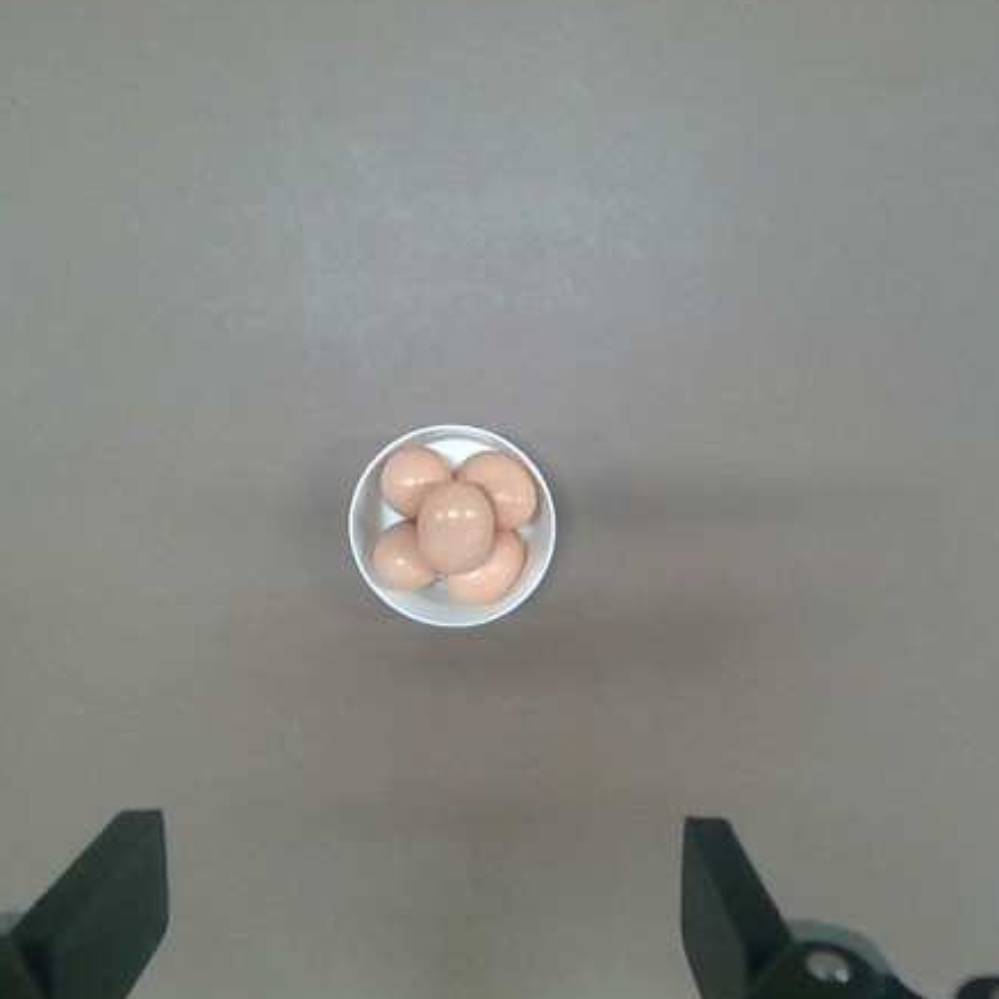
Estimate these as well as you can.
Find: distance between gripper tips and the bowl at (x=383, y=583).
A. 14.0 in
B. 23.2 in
A
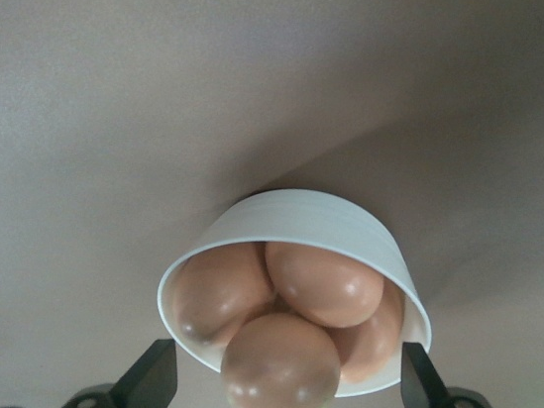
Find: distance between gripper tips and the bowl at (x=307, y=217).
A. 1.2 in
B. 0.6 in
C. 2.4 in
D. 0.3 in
C
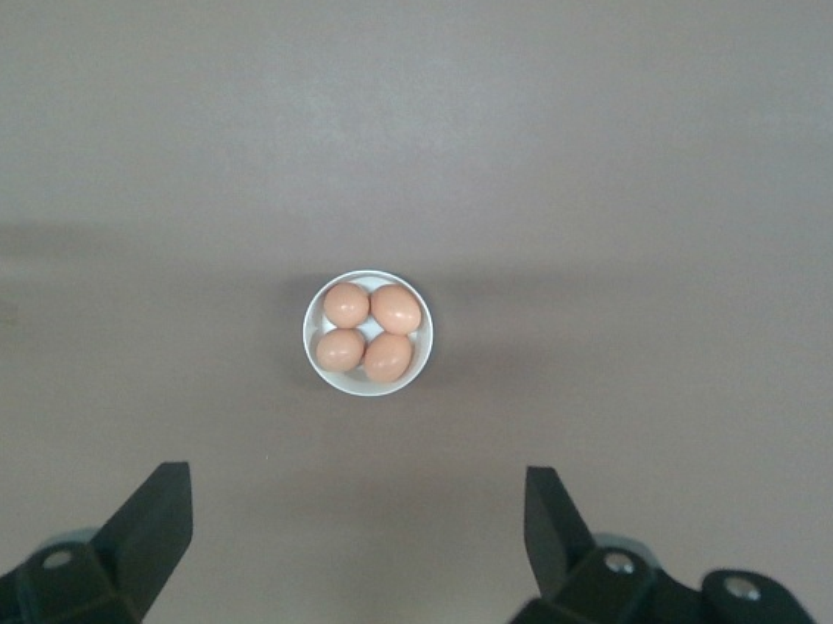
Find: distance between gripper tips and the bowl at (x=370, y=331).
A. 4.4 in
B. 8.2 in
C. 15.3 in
C
